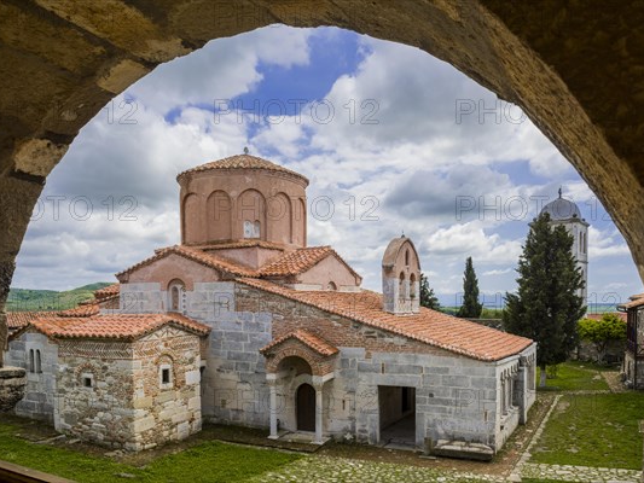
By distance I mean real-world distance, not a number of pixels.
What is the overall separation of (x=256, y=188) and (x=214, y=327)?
4.76 meters

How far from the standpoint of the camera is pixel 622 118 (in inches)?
30.5

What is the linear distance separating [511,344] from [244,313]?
7157 mm

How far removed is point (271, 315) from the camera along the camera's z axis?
11968 millimetres

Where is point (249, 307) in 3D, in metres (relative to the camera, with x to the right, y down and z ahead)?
(-1.86, 1.69, 12.26)

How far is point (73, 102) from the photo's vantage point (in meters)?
1.77

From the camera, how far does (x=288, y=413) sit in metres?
11.6

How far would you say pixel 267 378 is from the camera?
11209 mm

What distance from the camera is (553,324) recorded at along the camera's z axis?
57.4ft

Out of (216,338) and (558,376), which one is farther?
(558,376)

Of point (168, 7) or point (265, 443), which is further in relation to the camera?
point (265, 443)

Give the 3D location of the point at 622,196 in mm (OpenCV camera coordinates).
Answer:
(591, -89, 922)

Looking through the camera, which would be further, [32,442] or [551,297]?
[551,297]

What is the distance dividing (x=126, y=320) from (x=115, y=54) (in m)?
11.1

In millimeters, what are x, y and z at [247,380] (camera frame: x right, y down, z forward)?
(-1906, 3554, 12145)

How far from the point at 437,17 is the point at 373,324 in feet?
32.5

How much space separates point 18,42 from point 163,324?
33.7 feet

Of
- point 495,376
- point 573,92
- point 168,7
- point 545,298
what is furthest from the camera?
point 545,298

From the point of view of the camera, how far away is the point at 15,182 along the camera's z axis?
1.97 meters

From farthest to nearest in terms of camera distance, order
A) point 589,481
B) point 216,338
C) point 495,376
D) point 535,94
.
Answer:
point 216,338, point 495,376, point 589,481, point 535,94

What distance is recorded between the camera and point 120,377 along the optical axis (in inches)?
408

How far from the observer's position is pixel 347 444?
1068 centimetres

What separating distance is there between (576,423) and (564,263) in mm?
7332
